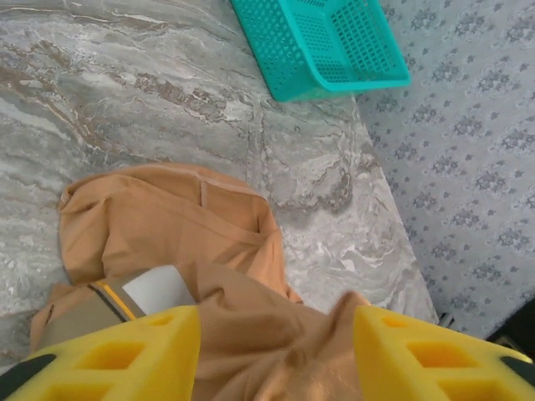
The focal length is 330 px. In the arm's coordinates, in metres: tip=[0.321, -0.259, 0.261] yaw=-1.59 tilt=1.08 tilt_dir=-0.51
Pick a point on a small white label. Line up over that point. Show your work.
Small white label: pixel (159, 287)
Going straight down, the gripper lands at: (79, 343)
Error right in the picture ≈ 0.038 m
Error up in the picture ≈ 0.042 m
Picture right, in the arm's axes = (cos(yaw), sin(yaw)) = (cos(-1.59), sin(-1.59)) = (-0.019, -1.000)
Picture up, in the arm's axes = (-sin(yaw), cos(yaw)) = (1.000, -0.019)
Move = error right * picture right + error up * picture up = 0.038 * (-0.019, -1.000) + 0.042 * (1.000, -0.019) = (0.041, -0.039) m
New position = tip + move = (0.321, -0.259) + (0.041, -0.039) = (0.362, -0.298) m
Distance to move = sqrt(0.041^2 + (-0.039)^2) = 0.057 m
Already lined up (within 0.02 m)? 0.057 >= 0.02, so no
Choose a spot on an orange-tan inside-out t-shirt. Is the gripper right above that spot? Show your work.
Orange-tan inside-out t-shirt: pixel (167, 226)
Going straight down, the gripper lands at: (79, 343)
Error right in the picture ≈ 0.055 m
Error up in the picture ≈ 0.111 m
Picture right, in the arm's axes = (cos(yaw), sin(yaw)) = (cos(-1.59), sin(-1.59)) = (-0.019, -1.000)
Picture up, in the arm's axes = (-sin(yaw), cos(yaw)) = (1.000, -0.019)
Move = error right * picture right + error up * picture up = 0.055 * (-0.019, -1.000) + 0.111 * (1.000, -0.019) = (0.110, -0.057) m
New position = tip + move = (0.321, -0.259) + (0.110, -0.057) = (0.431, -0.316) m
Distance to move = sqrt(0.110^2 + (-0.057)^2) = 0.124 m
Lined up (within 0.02 m)? 0.124 >= 0.02, so no
